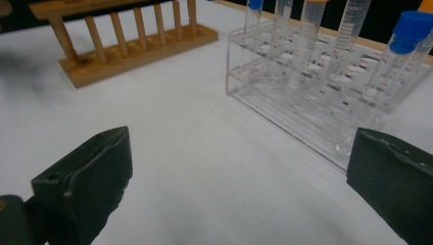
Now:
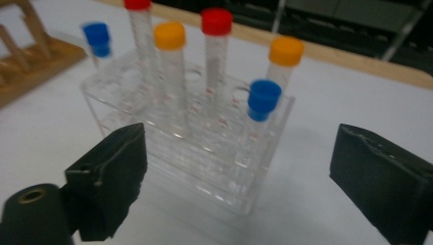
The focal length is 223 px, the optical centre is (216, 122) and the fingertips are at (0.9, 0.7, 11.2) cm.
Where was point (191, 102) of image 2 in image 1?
[316, 57]
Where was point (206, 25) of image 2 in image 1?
out of view
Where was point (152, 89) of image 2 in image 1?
[282, 45]
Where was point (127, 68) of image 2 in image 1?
[263, 32]
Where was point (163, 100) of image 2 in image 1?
[292, 52]
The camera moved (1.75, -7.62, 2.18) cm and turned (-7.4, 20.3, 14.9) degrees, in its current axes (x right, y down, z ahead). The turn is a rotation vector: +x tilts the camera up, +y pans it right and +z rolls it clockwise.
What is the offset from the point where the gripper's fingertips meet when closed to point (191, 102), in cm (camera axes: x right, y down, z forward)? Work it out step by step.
Match in image 1: (316, 57)
Lens distortion: small
Corrected for the turn = (316, 57) rotated by (7.4, -20.3, -14.9) degrees = (212, 17)
Disparity in y = 17 - 102 = -85 px
Pixels from centre = 17 - 122 = -105 px
Depth = (focal length × move down - pixels from centre × move ahead) / disparity = (223 × (-7.62) - (-105) × 2.18) / (-85) = (-1699.26 - (-228.9)) / (-85) = -1470.36 / (-85) = 17.3 cm
Right of the camera = (x - centre x) × depth / focal length = (191 - 216) × 17.3 / 223 = -1.9 cm
Down from the camera = (y - centre y) × depth / focal length = (102 - 122) × 17.3 / 223 = -1.6 cm
Offset = (right, down, depth) - fingertips = (-1.9, -1.6, 17.3) - (0.9, 0.7, 11.2) = (-2.8, -2.3, 6.1) cm
Between the fingers? no
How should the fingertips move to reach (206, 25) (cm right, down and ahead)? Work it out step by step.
Match in image 1: out of view, so can't triangulate
Estimated depth ≈ 14.4 cm
Right of the camera = (x - centre x) × depth / focal length = (206 - 216) × 14.4 / 223 = -0.6 cm
Down from the camera = (y - centre y) × depth / focal length = (25 - 122) × 14.4 / 223 = -6.3 cm
Offset = (right, down, depth) - fingertips = (-0.6, -6.3, 14.4) - (0.9, 0.7, 11.2) = (-1.5, -7.0, 3.2) cm
Between the fingers? no
